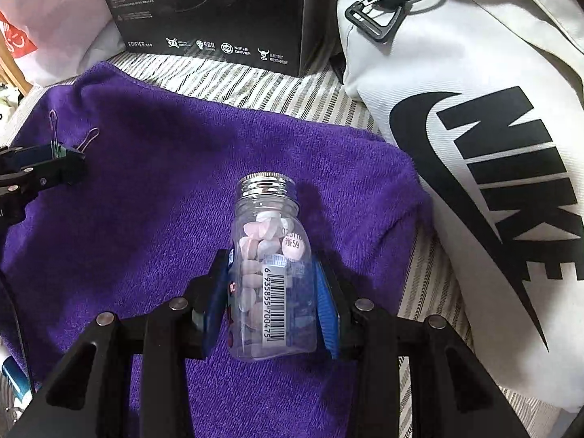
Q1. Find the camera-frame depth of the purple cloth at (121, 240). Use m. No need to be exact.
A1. 0.13 m

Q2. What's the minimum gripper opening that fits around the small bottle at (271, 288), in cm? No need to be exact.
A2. 3 cm

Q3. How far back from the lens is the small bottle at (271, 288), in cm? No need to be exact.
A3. 9 cm

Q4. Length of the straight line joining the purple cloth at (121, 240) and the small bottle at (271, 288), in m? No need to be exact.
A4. 0.10 m

